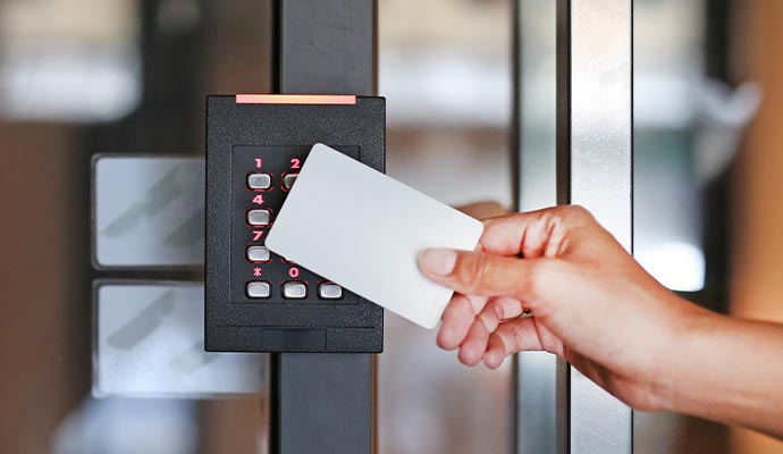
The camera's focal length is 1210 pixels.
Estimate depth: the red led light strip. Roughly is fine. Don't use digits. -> twenty-three inches
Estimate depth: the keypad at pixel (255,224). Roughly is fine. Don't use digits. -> twenty-three inches
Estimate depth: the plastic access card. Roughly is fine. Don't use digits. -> twenty-two inches
